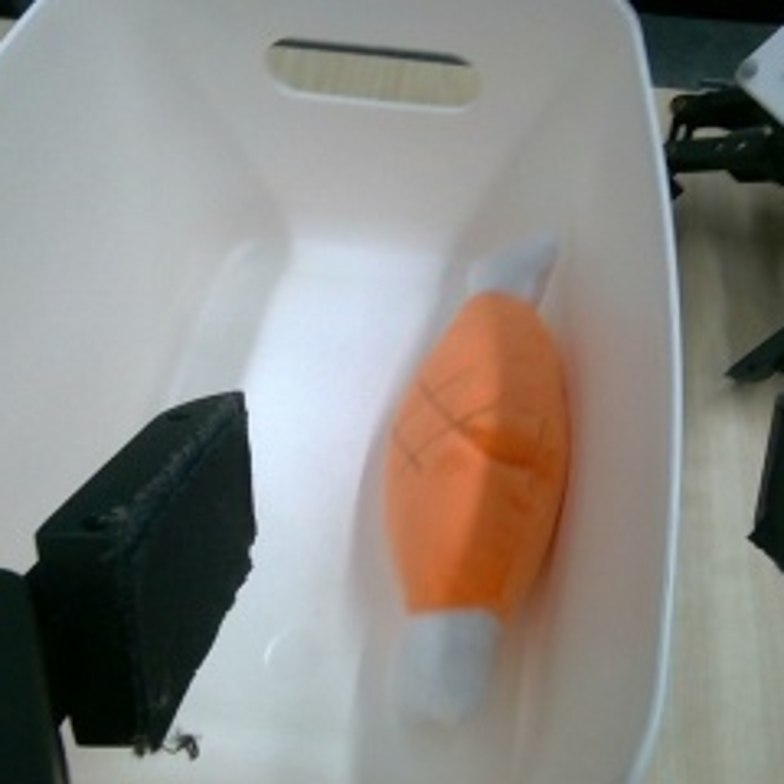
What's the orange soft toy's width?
6.1cm
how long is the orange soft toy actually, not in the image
16.7cm
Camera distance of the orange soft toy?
23.3cm
